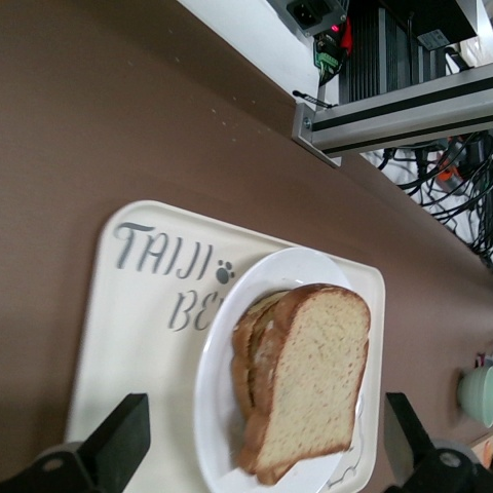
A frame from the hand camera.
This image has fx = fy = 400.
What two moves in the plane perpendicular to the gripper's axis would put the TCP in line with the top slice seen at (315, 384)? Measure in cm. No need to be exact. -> It's 3 centimetres to the right and 5 centimetres down.
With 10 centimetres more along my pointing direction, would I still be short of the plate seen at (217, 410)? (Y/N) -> Y
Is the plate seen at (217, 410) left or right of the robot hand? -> That's left.
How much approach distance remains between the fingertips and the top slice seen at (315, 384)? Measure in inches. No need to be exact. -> Around 6 inches to go.
